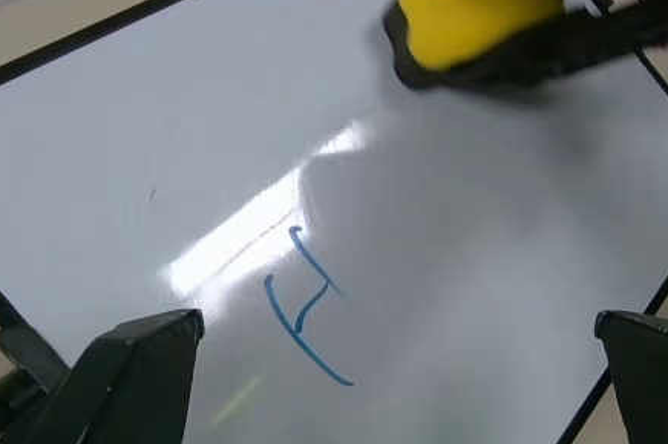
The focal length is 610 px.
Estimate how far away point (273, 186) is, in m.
0.180
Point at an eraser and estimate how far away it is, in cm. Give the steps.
Pixel: (475, 20)
Endpoints: (406, 22), (543, 22)
Span in pixels = 543 - 406 = 137 px
True span ≈ 4.7 cm
Distance = focal length × true span / span in pixels = 610 × 4.7 / 137 = 20.9 cm
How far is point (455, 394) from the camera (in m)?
0.189
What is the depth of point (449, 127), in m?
0.221
